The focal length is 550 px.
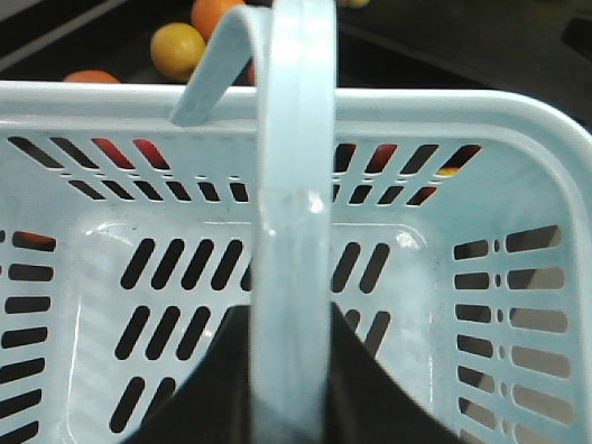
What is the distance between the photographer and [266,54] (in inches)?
3.97

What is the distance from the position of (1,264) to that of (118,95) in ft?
0.413

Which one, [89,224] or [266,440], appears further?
[89,224]

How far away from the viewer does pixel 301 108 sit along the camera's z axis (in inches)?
3.76

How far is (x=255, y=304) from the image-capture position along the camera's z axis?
3.42 inches

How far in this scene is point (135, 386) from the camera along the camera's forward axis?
324 mm

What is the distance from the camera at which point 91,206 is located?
1.065ft

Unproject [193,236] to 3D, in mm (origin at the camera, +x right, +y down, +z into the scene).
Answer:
(-62, 9, 335)

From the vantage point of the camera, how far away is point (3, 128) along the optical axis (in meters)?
0.214

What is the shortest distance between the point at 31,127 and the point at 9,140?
27 mm

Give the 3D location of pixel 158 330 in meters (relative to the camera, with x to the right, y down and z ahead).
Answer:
(-0.081, 0.064, 0.328)

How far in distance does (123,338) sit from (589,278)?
24.4 centimetres

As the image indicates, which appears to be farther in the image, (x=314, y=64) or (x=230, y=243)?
(x=230, y=243)

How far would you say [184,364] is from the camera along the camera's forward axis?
1.065 ft

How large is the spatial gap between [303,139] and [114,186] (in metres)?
0.235

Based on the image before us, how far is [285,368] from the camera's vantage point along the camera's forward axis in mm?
85

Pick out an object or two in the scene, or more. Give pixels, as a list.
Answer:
- hoop handle [292,181]

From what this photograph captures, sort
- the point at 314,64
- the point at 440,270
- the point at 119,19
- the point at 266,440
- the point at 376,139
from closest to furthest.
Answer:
1. the point at 266,440
2. the point at 314,64
3. the point at 376,139
4. the point at 440,270
5. the point at 119,19
